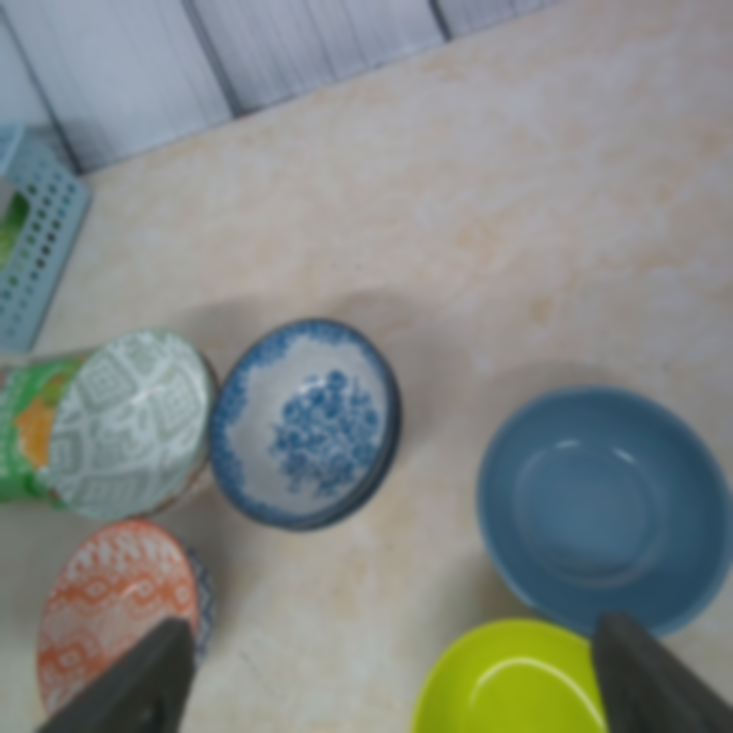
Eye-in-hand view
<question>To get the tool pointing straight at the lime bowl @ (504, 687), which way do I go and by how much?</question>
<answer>61mm to the right, 143mm down</answer>
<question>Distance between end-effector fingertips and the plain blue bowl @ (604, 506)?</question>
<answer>185mm</answer>
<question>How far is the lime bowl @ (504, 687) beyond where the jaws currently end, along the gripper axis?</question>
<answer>65mm</answer>
